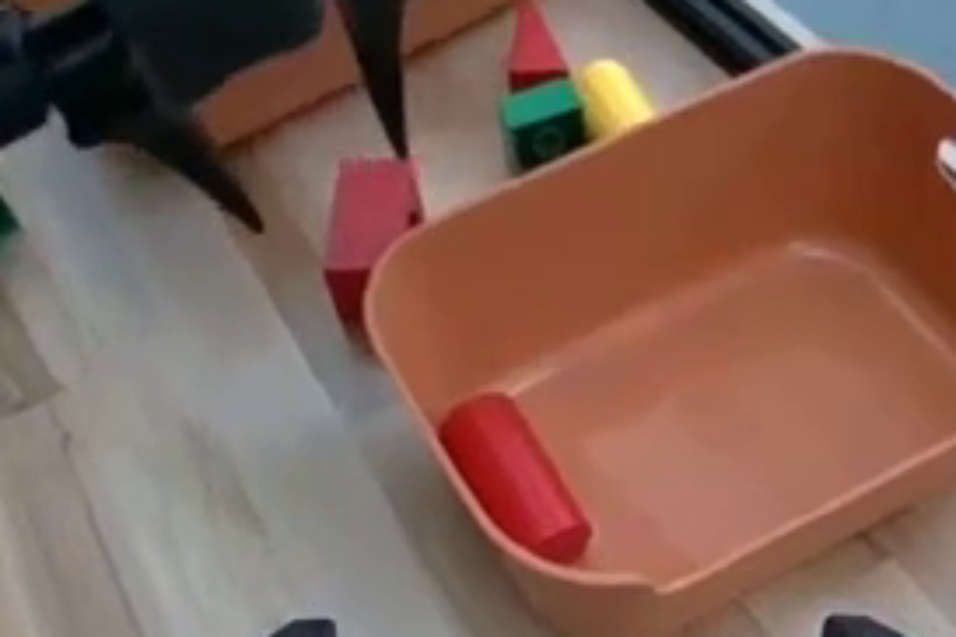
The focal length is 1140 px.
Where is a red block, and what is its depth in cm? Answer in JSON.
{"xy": [513, 481], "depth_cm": 37.0}
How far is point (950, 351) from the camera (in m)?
0.399
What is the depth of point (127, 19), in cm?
28.0
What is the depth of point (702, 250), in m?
0.426
